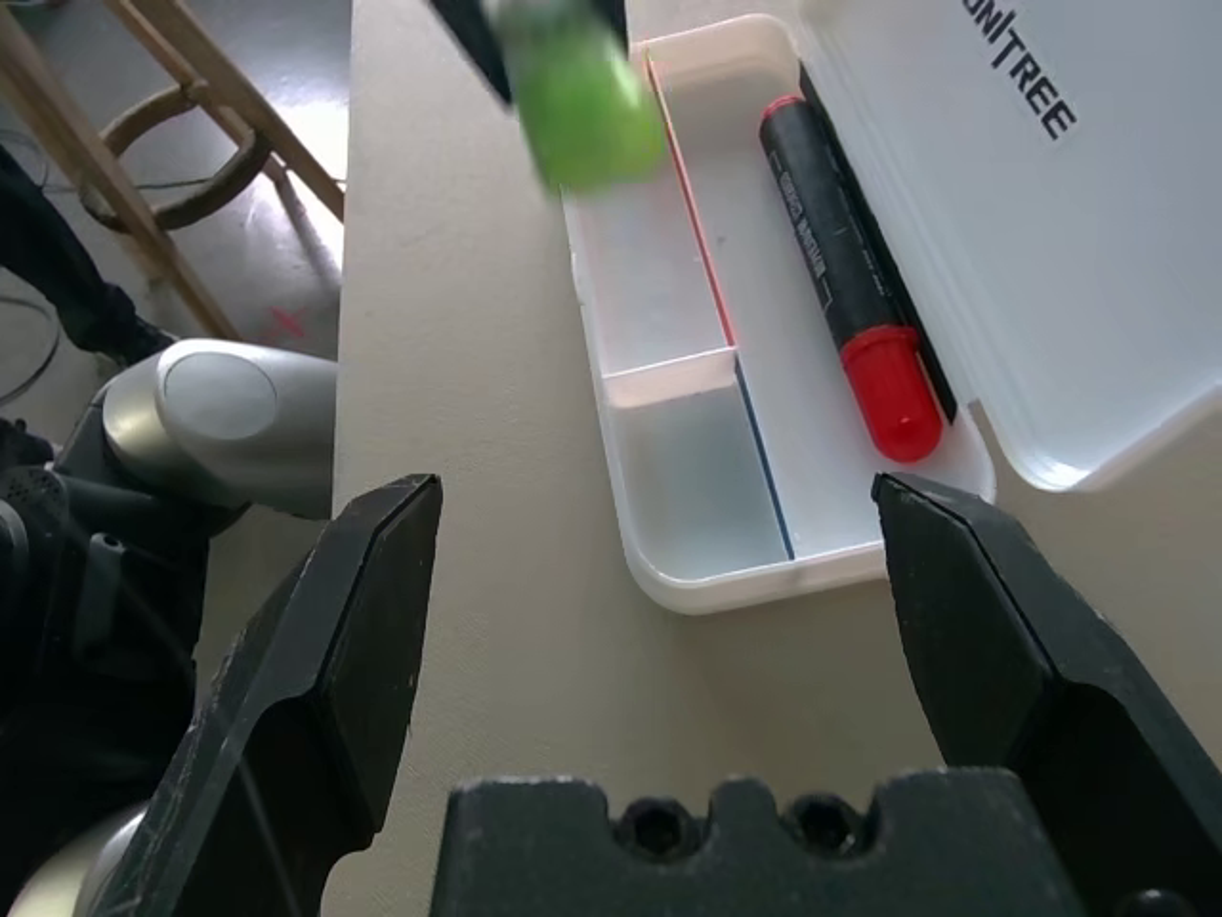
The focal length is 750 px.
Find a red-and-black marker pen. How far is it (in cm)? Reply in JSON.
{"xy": [875, 344], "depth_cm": 18.7}
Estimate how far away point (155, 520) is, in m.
0.361
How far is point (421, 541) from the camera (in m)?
0.112
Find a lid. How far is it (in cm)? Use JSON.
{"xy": [1033, 144], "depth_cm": 16.1}
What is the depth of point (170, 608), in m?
0.349
